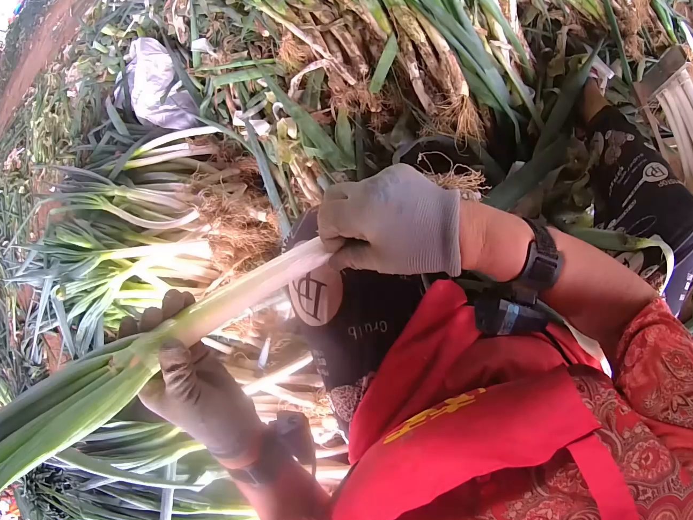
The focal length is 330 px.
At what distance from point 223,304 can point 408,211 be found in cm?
16.1

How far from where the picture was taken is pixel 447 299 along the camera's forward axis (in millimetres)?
369

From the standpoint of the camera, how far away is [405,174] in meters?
0.25

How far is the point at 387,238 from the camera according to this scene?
0.774 feet

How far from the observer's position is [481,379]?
34.5cm

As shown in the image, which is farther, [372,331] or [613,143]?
[613,143]

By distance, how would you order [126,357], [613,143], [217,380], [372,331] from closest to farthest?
[126,357], [217,380], [372,331], [613,143]

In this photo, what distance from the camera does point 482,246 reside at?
9.01 inches

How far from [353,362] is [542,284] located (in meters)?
0.21

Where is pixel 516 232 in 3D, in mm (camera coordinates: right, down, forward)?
(130, -21, 228)

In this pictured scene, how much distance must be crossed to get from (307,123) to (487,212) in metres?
0.50

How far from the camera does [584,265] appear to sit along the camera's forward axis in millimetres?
226

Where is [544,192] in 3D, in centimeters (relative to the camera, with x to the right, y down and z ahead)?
(35.4, -12.1, 50.3)

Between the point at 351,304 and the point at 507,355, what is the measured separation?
0.656 feet

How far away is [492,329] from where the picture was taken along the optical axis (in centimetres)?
24.8

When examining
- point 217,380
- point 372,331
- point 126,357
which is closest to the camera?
point 126,357

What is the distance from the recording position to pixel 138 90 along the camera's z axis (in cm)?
80.7

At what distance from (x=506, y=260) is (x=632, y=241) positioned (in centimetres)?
28.6

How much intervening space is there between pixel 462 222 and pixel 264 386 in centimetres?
64.9

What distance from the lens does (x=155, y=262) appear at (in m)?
0.69

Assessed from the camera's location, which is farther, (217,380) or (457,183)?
(457,183)

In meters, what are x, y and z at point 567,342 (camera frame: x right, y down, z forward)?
(0.284, 0.104, 0.344)
